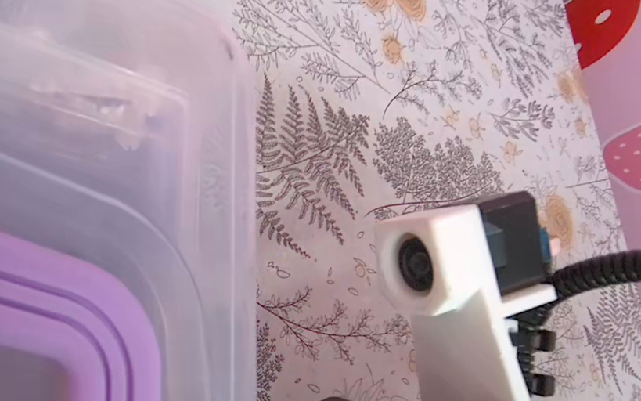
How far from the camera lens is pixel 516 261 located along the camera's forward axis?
0.192 m

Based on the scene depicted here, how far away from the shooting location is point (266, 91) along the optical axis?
31.4 centimetres

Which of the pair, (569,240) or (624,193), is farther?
(624,193)

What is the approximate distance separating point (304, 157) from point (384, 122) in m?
0.082

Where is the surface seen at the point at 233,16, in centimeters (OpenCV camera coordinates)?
(-5.2, -9.6, 31.4)

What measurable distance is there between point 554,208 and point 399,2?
21.6 cm

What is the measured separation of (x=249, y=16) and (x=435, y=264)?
203 millimetres

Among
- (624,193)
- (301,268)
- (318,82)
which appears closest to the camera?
(301,268)

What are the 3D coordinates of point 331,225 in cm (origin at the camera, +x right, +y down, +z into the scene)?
(0.4, 1.6, 31.9)

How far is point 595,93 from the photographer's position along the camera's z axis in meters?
0.675

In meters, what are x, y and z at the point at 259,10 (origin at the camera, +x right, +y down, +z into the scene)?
(-0.040, -0.103, 0.331)

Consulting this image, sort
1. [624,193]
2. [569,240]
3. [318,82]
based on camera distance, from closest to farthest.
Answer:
[318,82] → [569,240] → [624,193]

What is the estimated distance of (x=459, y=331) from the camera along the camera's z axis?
0.191 metres

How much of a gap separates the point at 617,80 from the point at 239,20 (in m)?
0.495

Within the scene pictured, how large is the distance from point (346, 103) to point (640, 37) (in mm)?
430

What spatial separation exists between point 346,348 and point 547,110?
33.9 centimetres

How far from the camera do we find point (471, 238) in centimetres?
18.2

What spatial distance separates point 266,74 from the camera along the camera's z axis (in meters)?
0.318

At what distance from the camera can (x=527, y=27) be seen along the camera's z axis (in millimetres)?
559

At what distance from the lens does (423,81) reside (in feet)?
1.395

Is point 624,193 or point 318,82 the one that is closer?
point 318,82

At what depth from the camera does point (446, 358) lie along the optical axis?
0.647 feet
